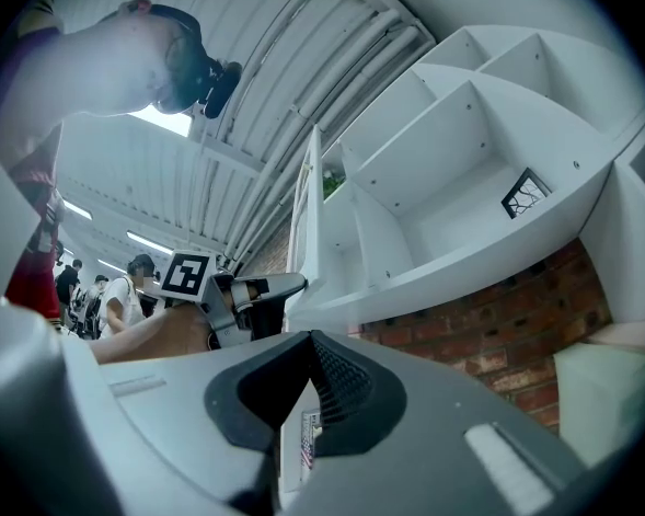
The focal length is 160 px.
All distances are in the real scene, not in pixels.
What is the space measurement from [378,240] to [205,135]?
1.748 m

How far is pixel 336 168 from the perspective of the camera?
2.288 ft

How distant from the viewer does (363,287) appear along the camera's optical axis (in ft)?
1.930

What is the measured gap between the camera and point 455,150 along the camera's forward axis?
1.085 ft

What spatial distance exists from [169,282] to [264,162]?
1.897 meters

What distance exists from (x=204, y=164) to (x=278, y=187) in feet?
3.493

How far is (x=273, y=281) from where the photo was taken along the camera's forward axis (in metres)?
0.210

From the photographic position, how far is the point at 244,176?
1.758m

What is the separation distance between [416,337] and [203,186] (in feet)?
8.514

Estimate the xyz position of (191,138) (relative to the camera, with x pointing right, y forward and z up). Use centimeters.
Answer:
(-126.3, 111.2, 115.8)

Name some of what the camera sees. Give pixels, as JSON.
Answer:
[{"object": "door", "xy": [311, 213]}]

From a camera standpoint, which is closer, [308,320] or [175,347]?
[175,347]

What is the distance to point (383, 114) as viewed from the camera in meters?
0.499

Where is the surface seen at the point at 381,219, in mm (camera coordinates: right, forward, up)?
(164, 440, 106)

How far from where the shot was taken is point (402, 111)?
1.561ft

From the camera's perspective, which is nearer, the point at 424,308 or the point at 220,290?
the point at 220,290

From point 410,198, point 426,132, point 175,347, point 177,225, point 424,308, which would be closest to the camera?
point 175,347

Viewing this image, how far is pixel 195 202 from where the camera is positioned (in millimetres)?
1986
